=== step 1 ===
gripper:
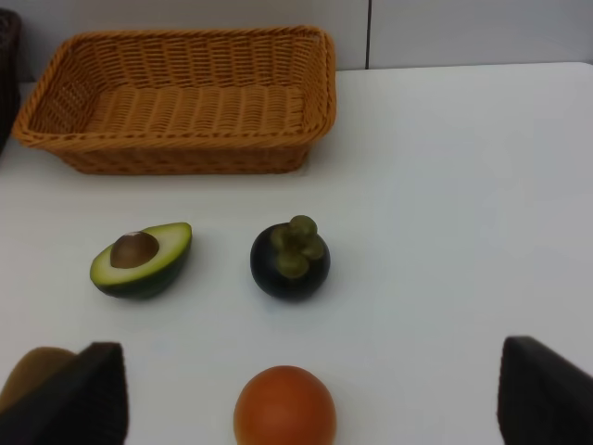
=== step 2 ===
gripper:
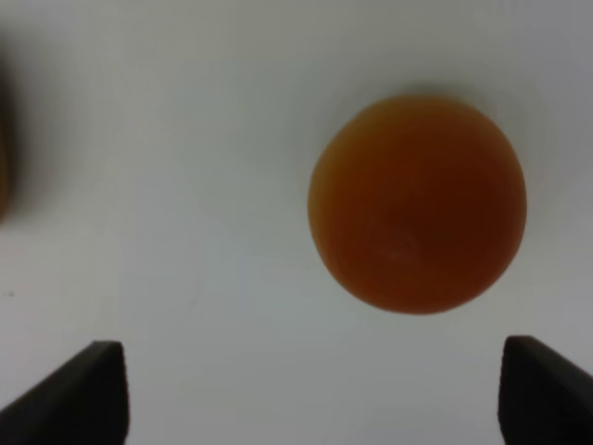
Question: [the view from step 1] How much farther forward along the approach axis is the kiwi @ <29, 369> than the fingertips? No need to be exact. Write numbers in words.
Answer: Twenty-one centimetres

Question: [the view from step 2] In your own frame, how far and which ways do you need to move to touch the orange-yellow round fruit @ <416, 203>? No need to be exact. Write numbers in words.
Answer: Right: three centimetres, then up: two centimetres, then forward: five centimetres

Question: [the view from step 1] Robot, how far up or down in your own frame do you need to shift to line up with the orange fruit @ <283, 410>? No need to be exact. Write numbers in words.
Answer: Down: fifteen centimetres

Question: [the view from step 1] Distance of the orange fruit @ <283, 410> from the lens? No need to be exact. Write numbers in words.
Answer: Thirty-three centimetres

